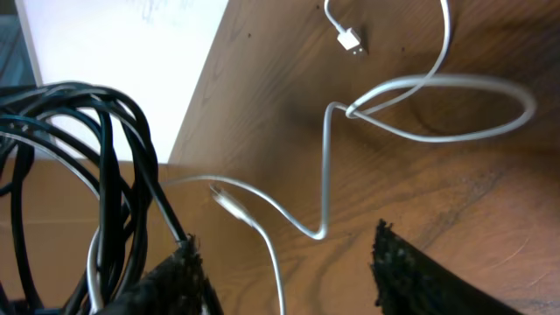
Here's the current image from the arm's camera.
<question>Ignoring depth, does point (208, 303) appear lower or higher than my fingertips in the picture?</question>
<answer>lower</answer>
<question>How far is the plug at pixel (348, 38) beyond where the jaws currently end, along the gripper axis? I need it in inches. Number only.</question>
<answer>7.8</answer>
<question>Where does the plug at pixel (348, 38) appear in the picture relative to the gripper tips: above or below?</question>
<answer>above</answer>
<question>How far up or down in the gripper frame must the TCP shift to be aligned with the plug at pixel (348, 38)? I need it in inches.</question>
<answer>2.4 up</answer>
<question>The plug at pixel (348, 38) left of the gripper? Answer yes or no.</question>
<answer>no</answer>
